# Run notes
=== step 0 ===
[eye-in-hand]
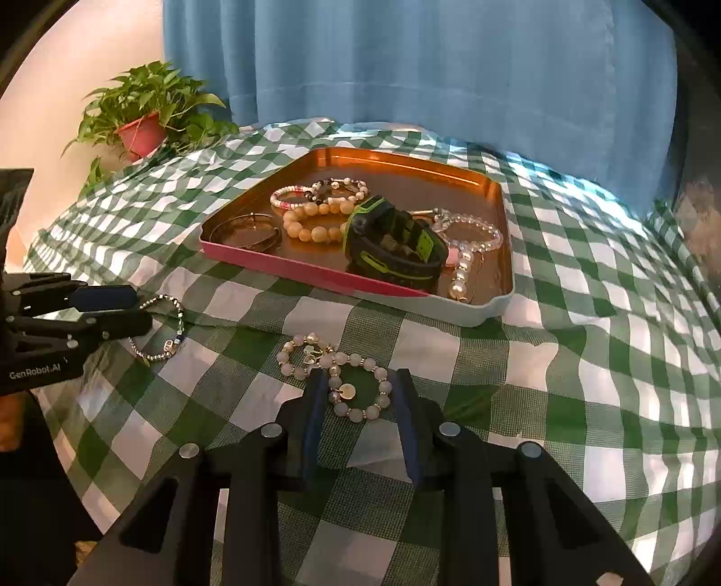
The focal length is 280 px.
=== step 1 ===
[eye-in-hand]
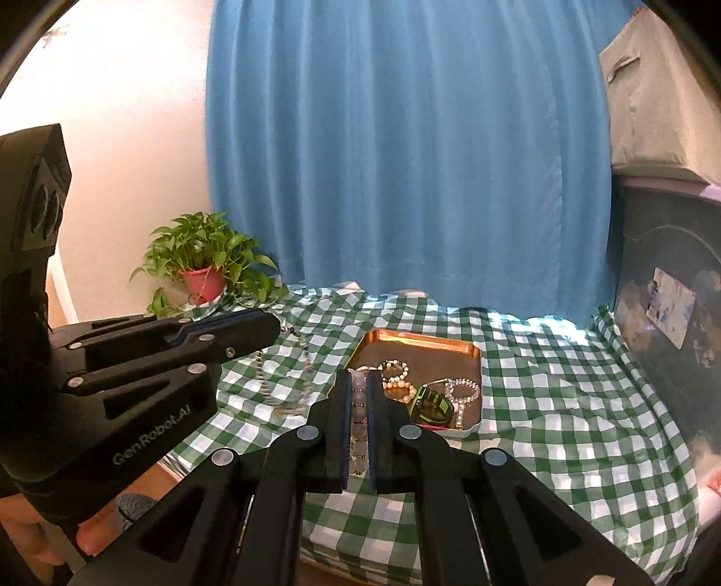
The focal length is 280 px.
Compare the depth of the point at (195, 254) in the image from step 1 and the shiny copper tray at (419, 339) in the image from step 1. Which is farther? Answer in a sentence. Of the point at (195, 254) in the image from step 1 and the shiny copper tray at (419, 339) in the image from step 1, the one sitting further away is the point at (195, 254) in the image from step 1.
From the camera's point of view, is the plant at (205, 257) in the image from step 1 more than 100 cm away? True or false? False
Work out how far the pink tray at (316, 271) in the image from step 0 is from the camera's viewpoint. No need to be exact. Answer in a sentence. The pink tray at (316, 271) in the image from step 0 has a depth from the camera of 17 cm.
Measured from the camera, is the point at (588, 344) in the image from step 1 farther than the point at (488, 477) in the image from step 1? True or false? True
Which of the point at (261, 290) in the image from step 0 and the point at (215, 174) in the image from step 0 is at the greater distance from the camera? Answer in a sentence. Seen from the camera, of the point at (261, 290) in the image from step 0 and the point at (215, 174) in the image from step 0 the further one is the point at (215, 174) in the image from step 0.
